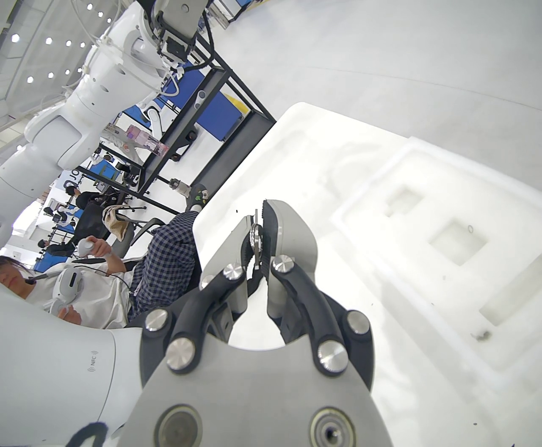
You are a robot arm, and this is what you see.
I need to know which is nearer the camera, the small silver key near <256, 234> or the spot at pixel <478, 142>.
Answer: The small silver key near <256, 234> is closer to the camera.
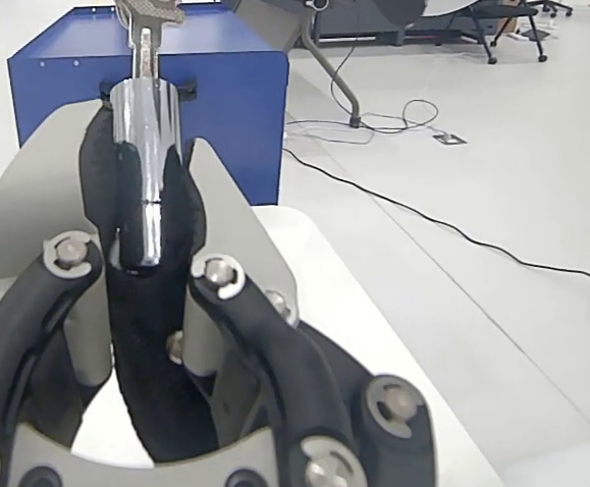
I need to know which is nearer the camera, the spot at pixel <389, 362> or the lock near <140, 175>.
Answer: The lock near <140, 175> is closer to the camera.
